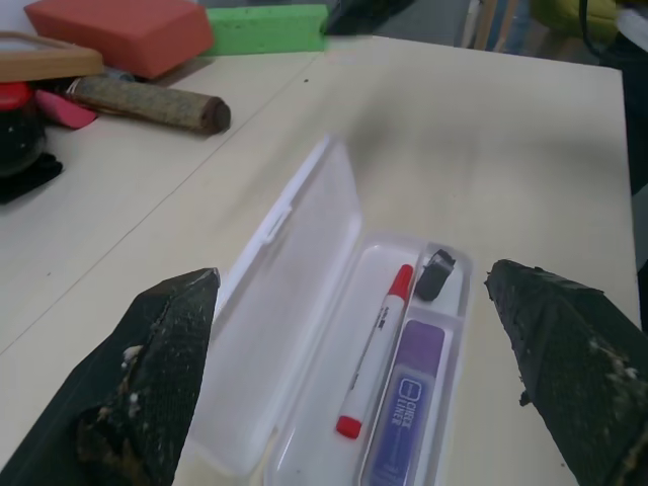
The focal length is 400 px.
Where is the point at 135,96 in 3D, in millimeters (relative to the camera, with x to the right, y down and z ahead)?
(-221, -175, 470)

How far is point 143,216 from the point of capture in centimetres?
37.0

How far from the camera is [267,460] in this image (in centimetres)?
21.9

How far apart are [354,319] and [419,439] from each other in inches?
3.46

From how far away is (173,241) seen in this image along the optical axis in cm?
34.7

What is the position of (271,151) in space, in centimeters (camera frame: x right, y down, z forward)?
(-5.6, -10.1, 43.4)

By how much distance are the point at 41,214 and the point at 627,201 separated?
1.756ft

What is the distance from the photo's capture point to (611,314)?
6.9 cm

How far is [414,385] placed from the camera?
0.231m

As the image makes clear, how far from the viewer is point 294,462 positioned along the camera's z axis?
0.719ft

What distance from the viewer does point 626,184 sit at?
1.211 feet

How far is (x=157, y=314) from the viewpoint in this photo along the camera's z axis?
71 mm

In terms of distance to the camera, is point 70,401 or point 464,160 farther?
point 464,160

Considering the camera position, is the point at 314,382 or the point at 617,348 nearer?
the point at 617,348

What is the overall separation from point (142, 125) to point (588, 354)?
0.525 meters

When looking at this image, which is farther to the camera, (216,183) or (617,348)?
(216,183)

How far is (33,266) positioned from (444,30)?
2.871 ft

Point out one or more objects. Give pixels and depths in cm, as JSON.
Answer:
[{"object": "red marker", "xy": [377, 349], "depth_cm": 25.4}, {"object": "purple marker", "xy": [405, 406], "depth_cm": 22.4}]
